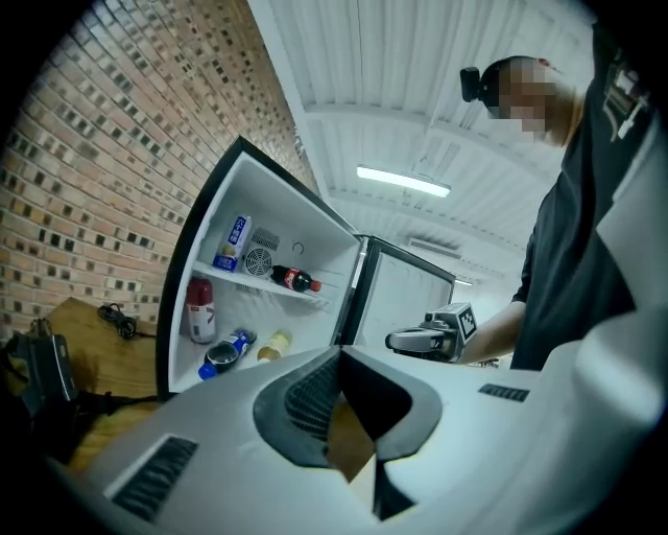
What's the distance to pixel (275, 355) from the camera position in feet?
=> 1.1 feet
For this image, is the camera closer to pixel (455, 234) or not, when compared with pixel (399, 236)?
=> Yes
Pixel (358, 130) or pixel (361, 313), which one's closer?
=> Pixel (361, 313)
How far is pixel (427, 201) from me, looking through this camera in feet?
=> 8.4 feet
What depth does the camera see pixel (350, 263) at in feet?
=> 1.6 feet
Estimate the distance that separates pixel (427, 201) and pixel (361, 313). [feet]
=> 9.8 feet
